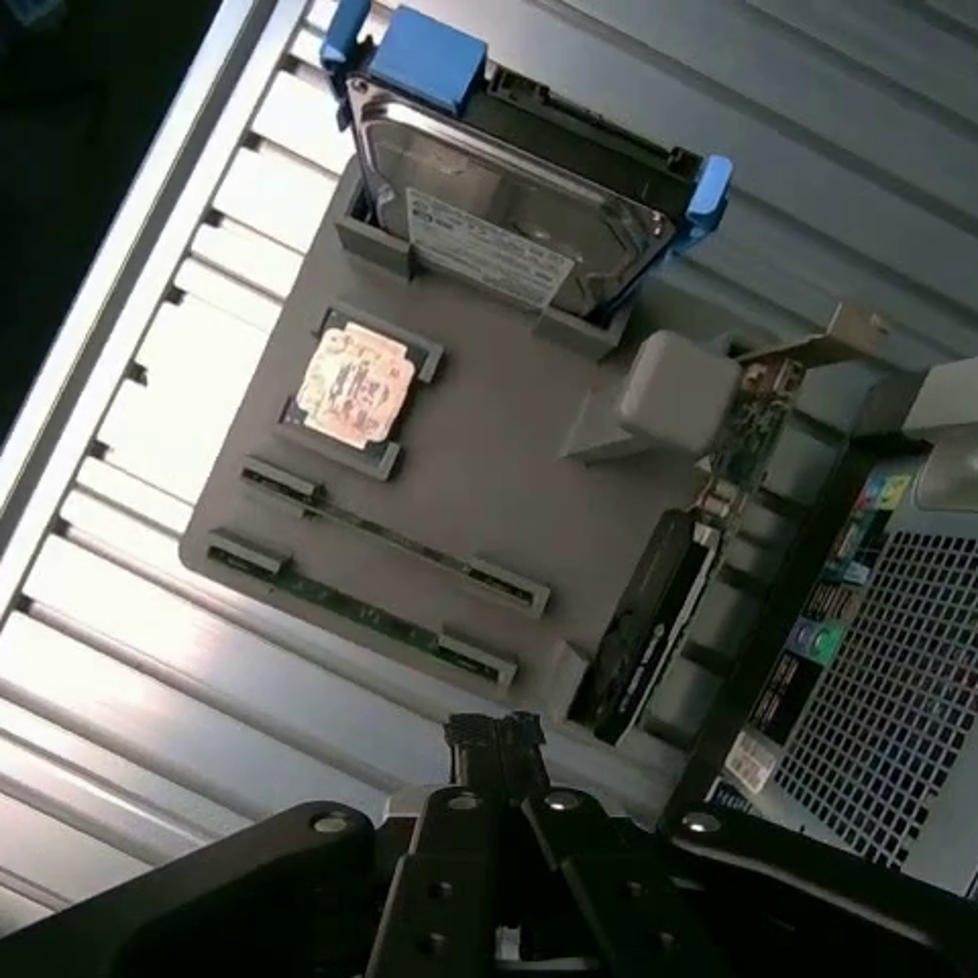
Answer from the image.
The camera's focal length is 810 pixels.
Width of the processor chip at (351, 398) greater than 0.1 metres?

no

